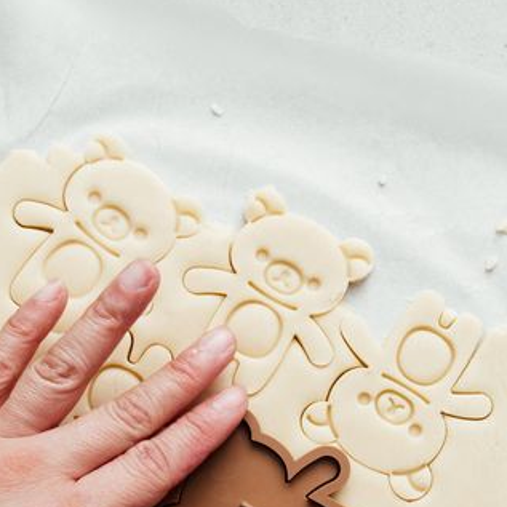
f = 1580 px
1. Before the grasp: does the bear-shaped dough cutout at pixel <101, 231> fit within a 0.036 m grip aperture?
no
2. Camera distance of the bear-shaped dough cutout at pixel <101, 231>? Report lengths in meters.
0.584 m
